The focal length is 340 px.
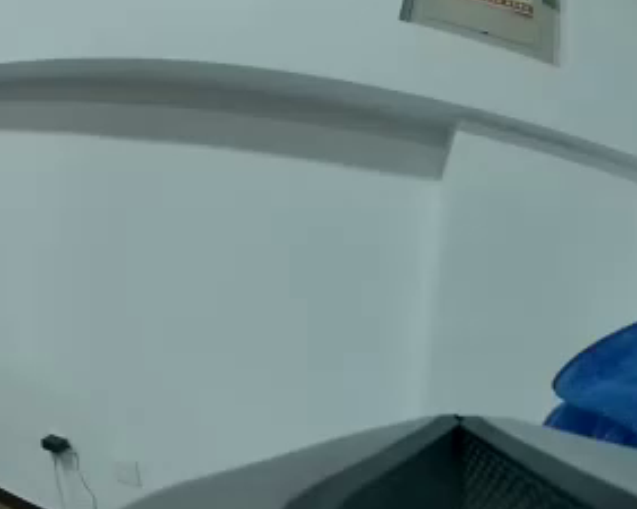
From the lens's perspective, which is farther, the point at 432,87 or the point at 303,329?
the point at 303,329

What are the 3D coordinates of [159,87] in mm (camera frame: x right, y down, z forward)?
(-481, -461, 964)

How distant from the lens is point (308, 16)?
76.2cm

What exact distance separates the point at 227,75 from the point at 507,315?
3.107 feet

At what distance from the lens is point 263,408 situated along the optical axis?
0.939 metres

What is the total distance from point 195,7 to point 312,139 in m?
0.461

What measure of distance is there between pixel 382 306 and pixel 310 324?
198 mm

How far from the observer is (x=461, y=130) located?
2.572ft

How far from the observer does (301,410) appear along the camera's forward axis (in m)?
0.930

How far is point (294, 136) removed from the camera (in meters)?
0.943

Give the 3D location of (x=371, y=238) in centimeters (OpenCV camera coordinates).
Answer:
(13.9, -4.2, 91.7)

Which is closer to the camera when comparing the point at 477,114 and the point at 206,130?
the point at 477,114

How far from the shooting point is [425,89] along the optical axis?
2.388 ft

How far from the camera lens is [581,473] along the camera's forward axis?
5.2cm

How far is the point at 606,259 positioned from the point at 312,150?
90.7 cm

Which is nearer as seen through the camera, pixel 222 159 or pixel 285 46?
pixel 285 46

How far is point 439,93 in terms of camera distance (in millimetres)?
724

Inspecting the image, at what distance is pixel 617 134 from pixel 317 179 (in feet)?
2.854

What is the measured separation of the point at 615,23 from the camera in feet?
2.154

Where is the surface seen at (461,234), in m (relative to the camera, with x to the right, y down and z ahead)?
(0.349, -0.051, 0.791)

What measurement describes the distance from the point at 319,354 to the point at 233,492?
35.00 inches
